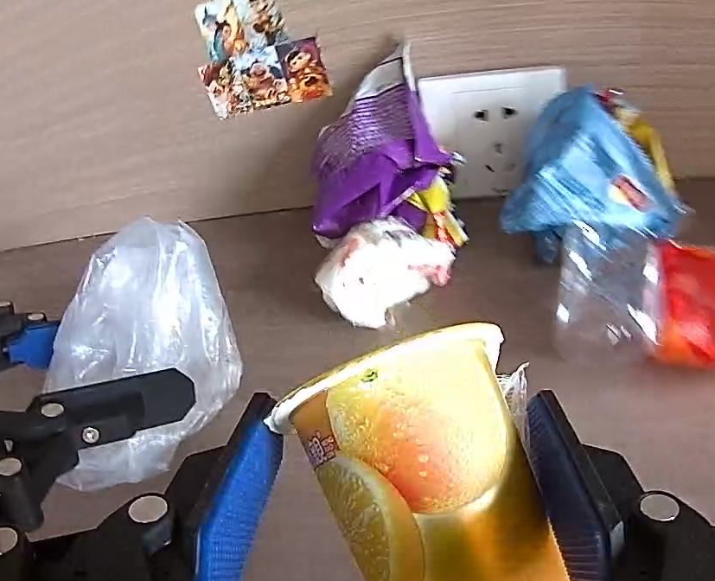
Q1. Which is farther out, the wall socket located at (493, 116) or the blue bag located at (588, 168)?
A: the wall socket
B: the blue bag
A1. A

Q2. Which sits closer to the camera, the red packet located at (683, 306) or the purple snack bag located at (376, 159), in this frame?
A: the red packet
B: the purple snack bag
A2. A

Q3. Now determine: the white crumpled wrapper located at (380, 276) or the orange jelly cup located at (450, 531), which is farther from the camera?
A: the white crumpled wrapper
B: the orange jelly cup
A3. A

